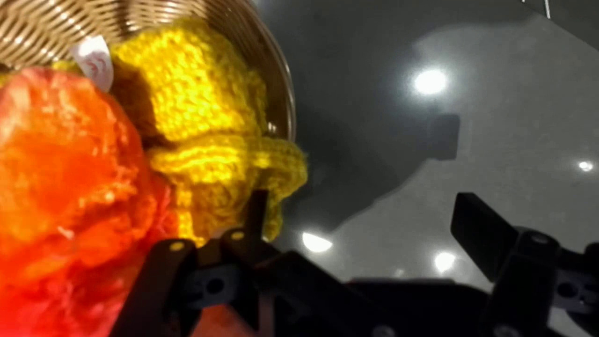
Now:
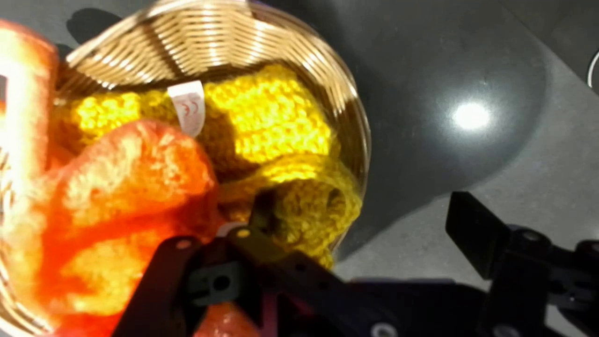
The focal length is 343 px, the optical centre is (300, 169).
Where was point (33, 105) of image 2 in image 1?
out of view
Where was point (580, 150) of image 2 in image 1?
[499, 46]
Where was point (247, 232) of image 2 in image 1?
on the gripper
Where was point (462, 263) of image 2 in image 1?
[419, 183]
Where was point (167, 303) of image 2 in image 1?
on the gripper
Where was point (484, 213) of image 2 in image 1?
on the gripper
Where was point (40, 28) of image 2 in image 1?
out of view
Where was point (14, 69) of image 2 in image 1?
out of view
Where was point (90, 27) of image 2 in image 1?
out of view
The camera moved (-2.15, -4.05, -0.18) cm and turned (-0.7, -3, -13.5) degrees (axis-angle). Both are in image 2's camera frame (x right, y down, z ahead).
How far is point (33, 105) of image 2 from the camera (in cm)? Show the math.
Same point in image 1: out of view, so can't triangulate
Depth by eye ≈ 14.0 cm
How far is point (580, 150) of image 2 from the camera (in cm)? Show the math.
Same point in image 1: (499, 46)
Lens distortion: small
With the camera's turn undone = (499, 46) rotated by (0.7, 3, 13.5) degrees = (549, 91)
Disparity in y = 91 − 150 = -59 px
Pixels from centre = 91 − 169 = -78 px
Depth = (focal length × move down − pixels from centre × move ahead) ÷ disparity = (343 × (-4.05) − (-78) × (-0.18)) ÷ (-59) = (-1389.15 − 14.04) ÷ (-59) = -1403.19 ÷ (-59) = 23.8 cm
